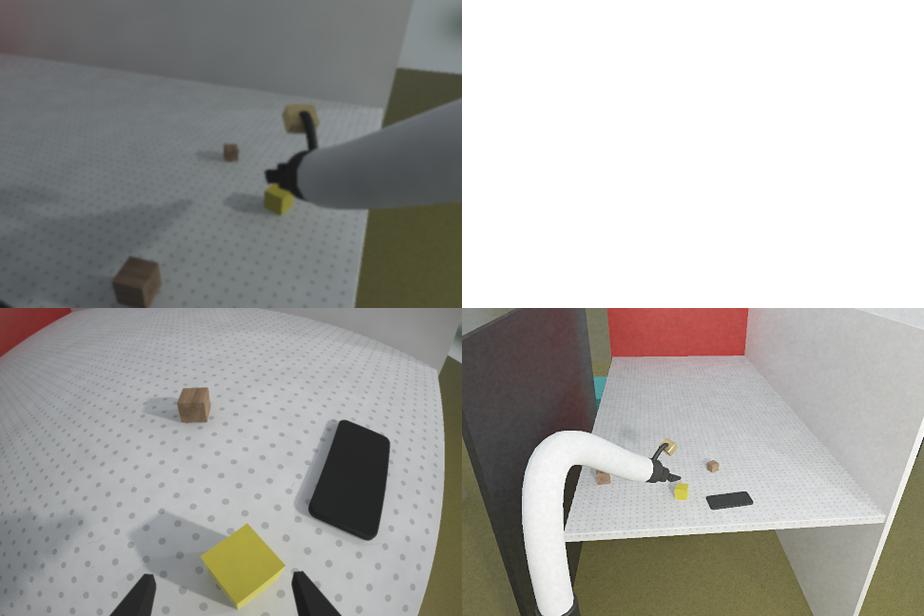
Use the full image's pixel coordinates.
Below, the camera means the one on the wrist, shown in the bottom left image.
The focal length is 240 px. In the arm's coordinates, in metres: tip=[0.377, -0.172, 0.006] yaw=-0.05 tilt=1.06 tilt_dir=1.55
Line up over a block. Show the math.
Block: pixel (242, 566)
Where the gripper would land if it went straight down: (232, 605)
Error right in the picture ~ 0.008 m
Error up in the picture ~ 0.021 m
Picture right, in the arm's axes = (cos(yaw), sin(yaw)) = (cos(-0.05), sin(-0.05)) = (0.999, -0.050)
Picture up, in the arm's axes = (-sin(yaw), cos(yaw)) = (0.050, 0.999)
Move = error right * picture right + error up * picture up = 0.008 * (0.999, -0.050) + 0.021 * (0.050, 0.999) = (0.009, 0.021) m
Goal = tip + move = (0.377, -0.172) + (0.009, 0.021) = (0.386, -0.151) m
Length of the move = sqrt(0.009**2 + 0.021**2) = 0.023 m
Already lined up (within 0.02 m)? 0.023 >= 0.02, so no
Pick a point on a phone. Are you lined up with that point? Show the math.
Phone: pixel (353, 481)
Where the gripper would land if it went straight down: (232, 605)
Error right in the picture ~ 0.121 m
Error up in the picture ~ 0.102 m
Picture right, in the arm's axes = (cos(yaw), sin(yaw)) = (cos(-0.05), sin(-0.05)) = (0.999, -0.050)
Picture up, in the arm's axes = (-sin(yaw), cos(yaw)) = (0.050, 0.999)
Move = error right * picture right + error up * picture up = 0.121 * (0.999, -0.050) + 0.102 * (0.050, 0.999) = (0.126, 0.096) m
Goal = tip + move = (0.377, -0.172) + (0.126, 0.096) = (0.503, -0.076) m
Length of the move = sqrt(0.126**2 + 0.096**2) = 0.158 m
Lined up (within 0.02 m)? 0.158 >= 0.02, so no
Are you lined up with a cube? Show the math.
Cube: pixel (194, 405)
Where the gripper would land if it went straight down: (232, 605)
Error right in the picture ~ -0.035 m
Error up in the picture ~ 0.205 m
Picture right, in the arm's axes = (cos(yaw), sin(yaw)) = (cos(-0.05), sin(-0.05)) = (0.999, -0.050)
Picture up, in the arm's axes = (-sin(yaw), cos(yaw)) = (0.050, 0.999)
Move = error right * picture right + error up * picture up = -0.035 * (0.999, -0.050) + 0.205 * (0.050, 0.999) = (-0.025, 0.207) m
Goal = tip + move = (0.377, -0.172) + (-0.025, 0.207) = (0.352, 0.035) m
Length of the move = sqrt((-0.025)**2 + 0.207**2) = 0.209 m
Lined up (within 0.02 m)? 0.209 >= 0.02, so no
